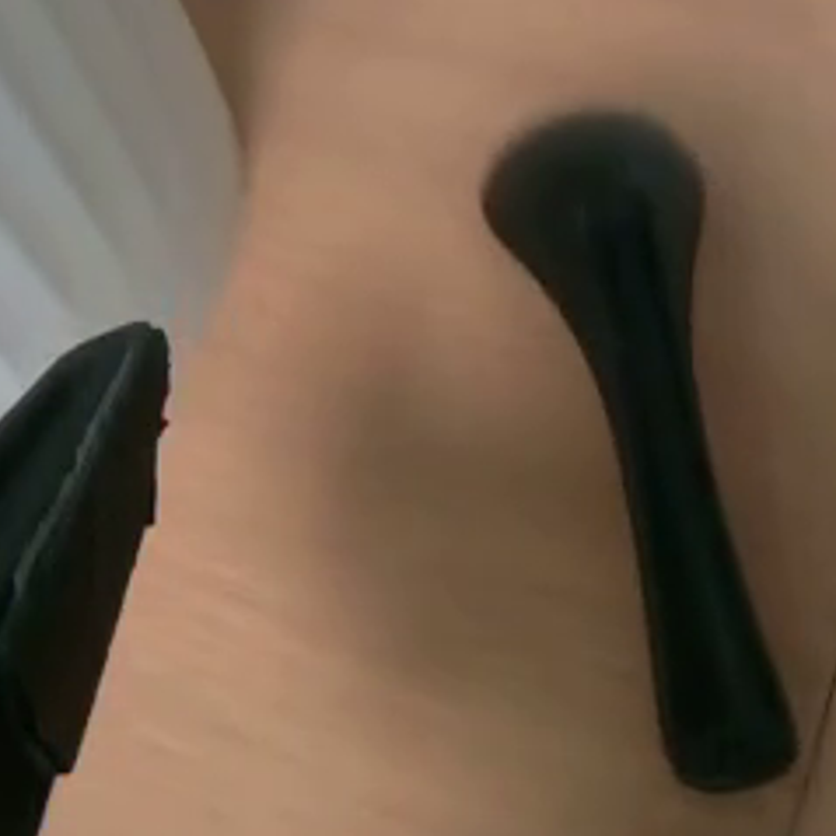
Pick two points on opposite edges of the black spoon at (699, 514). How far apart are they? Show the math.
Real size: about 13.3 cm
Edges: (566, 115), (785, 772)
Apparent size = sqrt((785 - 566)^2 + (772 - 115)^2) = 693 px
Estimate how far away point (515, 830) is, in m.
0.181
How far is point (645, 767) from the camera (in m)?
0.185
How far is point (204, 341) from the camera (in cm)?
22.9
